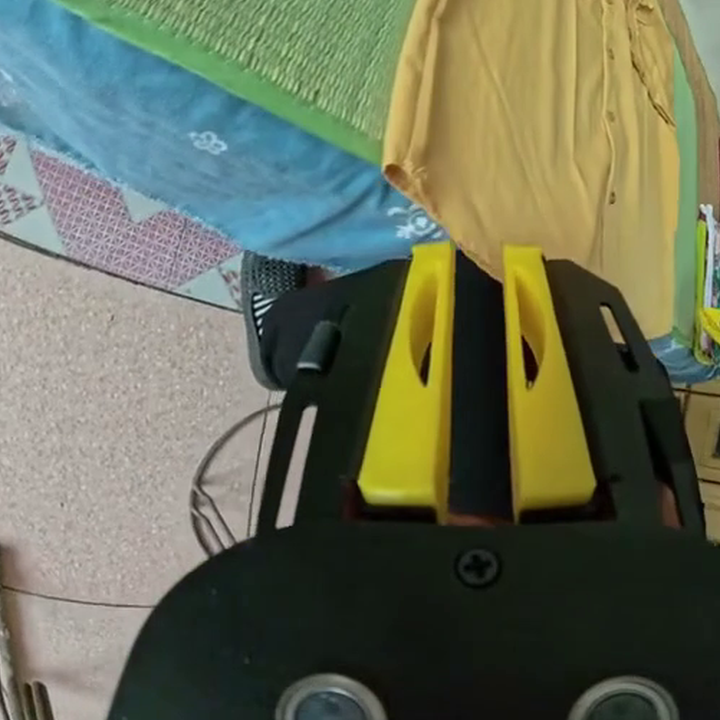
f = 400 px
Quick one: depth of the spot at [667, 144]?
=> 43.4 centimetres
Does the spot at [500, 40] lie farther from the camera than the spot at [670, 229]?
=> no
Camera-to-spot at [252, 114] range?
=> 15.9 centimetres
